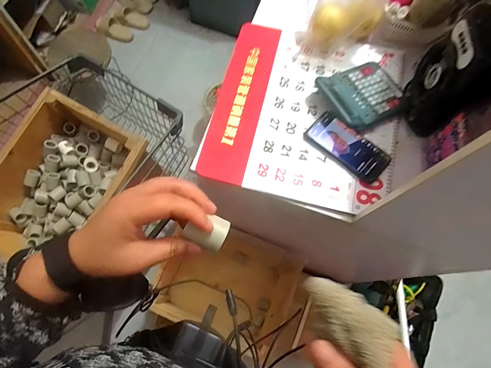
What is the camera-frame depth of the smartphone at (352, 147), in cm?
59.3
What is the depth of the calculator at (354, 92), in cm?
61.3
